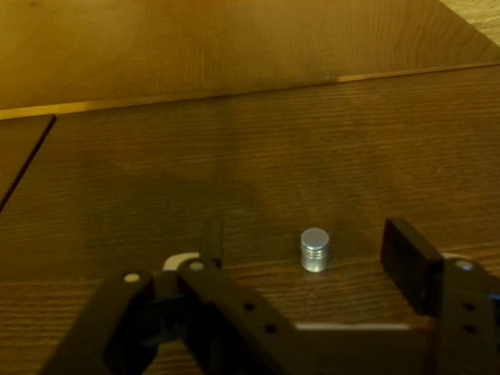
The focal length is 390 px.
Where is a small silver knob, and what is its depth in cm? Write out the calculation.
Pixel: (314, 250)
Endpoints: (314, 228), (314, 272)
Apparent size = 272 - 228 = 44 px
Physical size: about 2.0 cm
Distance = focal length * physical size / apparent size = 390 * 2.0 / 44 = 17.7 cm
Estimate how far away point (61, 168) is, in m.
0.257
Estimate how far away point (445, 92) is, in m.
0.274
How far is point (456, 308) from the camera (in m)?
0.093
